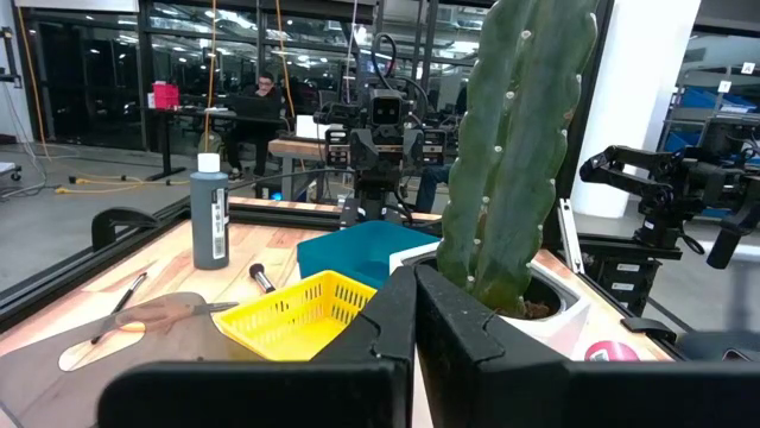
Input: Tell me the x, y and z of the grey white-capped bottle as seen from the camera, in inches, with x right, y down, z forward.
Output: (-9.4, -1.3, 21.0)
